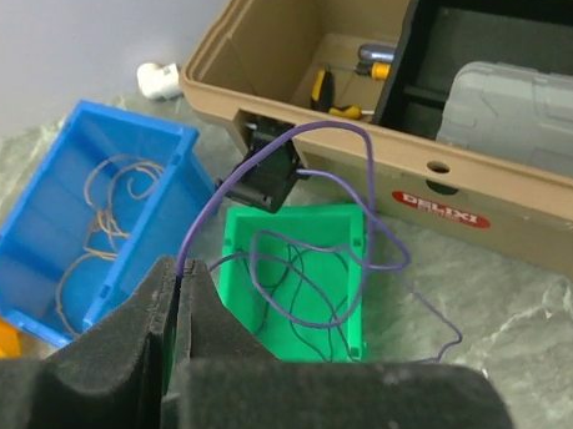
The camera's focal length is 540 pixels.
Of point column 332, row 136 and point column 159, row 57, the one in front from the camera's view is point column 332, row 136.
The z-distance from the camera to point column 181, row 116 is 66 cm.
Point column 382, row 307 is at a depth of 51 cm.
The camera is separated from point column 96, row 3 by 57 cm.
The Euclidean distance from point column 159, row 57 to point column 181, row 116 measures 8 cm.
